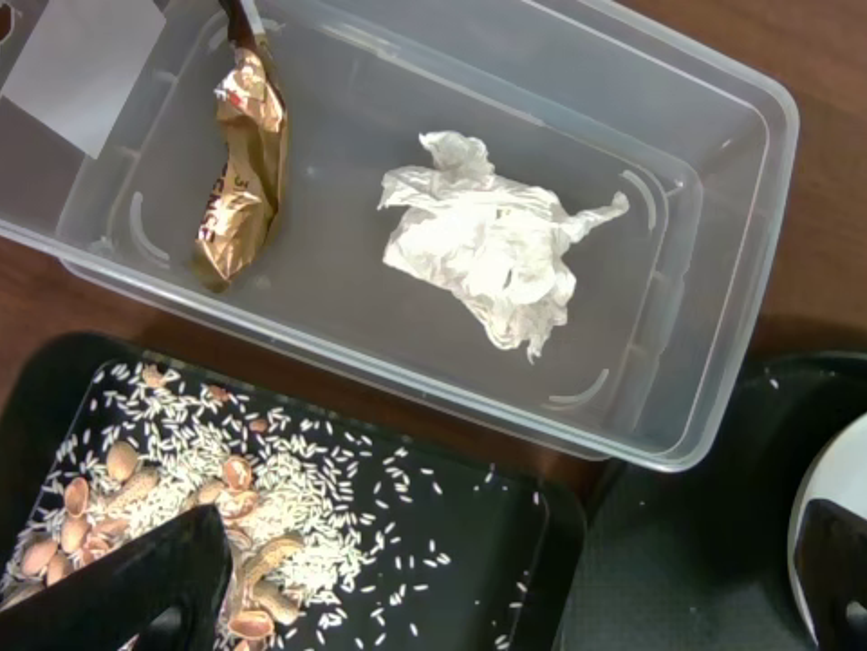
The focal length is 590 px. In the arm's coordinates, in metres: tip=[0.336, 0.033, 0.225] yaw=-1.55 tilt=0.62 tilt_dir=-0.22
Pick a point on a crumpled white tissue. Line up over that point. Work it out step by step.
Crumpled white tissue: pixel (481, 254)
Where the gripper would land: (442, 448)
Gap right in the picture ≈ 0.014 m
Gap up in the picture ≈ 0.100 m
Picture right, in the arm's axes = (cos(yaw), sin(yaw)) = (cos(-1.55), sin(-1.55)) = (0.021, -1.000)
Picture up, in the arm's axes = (-sin(yaw), cos(yaw)) = (1.000, 0.021)
Move = gap right × picture right + gap up × picture up = 0.014 × (0.021, -1.000) + 0.100 × (1.000, 0.021) = (0.100, -0.012) m
New position = tip + move = (0.336, 0.033) + (0.100, -0.012) = (0.436, 0.021) m
Length of the move = √(0.100² + (-0.012)²) = 0.101 m
Already lined up (within 0.02 m)? 0.101 ≥ 0.02, so no
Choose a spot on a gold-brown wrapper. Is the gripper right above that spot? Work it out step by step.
Gold-brown wrapper: pixel (237, 172)
Where the gripper would land: (442, 448)
Gap right in the picture ≈ -0.108 m
Gap up in the picture ≈ 0.137 m
Picture right, in the arm's axes = (cos(yaw), sin(yaw)) = (cos(-1.55), sin(-1.55)) = (0.021, -1.000)
Picture up, in the arm's axes = (-sin(yaw), cos(yaw)) = (1.000, 0.021)
Move = gap right × picture right + gap up × picture up = -0.108 × (0.021, -1.000) + 0.137 × (1.000, 0.021) = (0.135, 0.111) m
New position = tip + move = (0.336, 0.033) + (0.135, 0.111) = (0.471, 0.144) m
Length of the move = √(0.135² + 0.111²) = 0.175 m
Lined up (within 0.02 m)? 0.175 ≥ 0.02, so no
